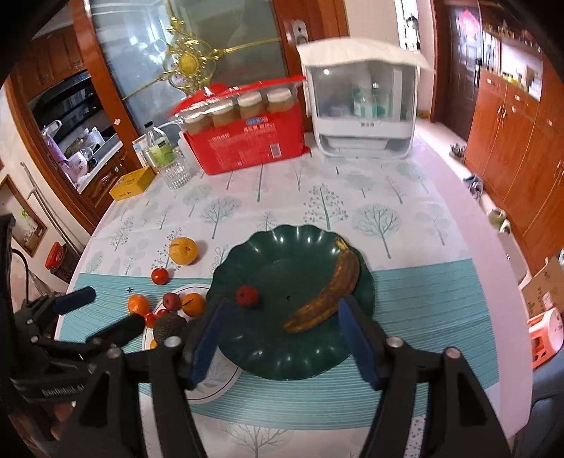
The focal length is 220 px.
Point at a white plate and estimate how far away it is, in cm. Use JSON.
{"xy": [219, 381], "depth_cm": 24.9}
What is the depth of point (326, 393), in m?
0.22
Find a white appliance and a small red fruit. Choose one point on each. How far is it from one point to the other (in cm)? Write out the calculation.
White appliance: pixel (363, 102), depth ≈ 38.6 cm
Small red fruit: pixel (247, 296), depth ≈ 29.0 cm
Difference across the image ≈ 45.3 cm
Depth difference = 38.6 - 29.0 = 9.6 cm
Distance = √(difference across the image² + depth difference²) = √(45.3² + 9.6²) = 46.3 cm
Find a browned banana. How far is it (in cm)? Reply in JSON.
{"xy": [328, 292], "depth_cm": 26.7}
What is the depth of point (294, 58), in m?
0.45
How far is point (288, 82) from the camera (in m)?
0.38
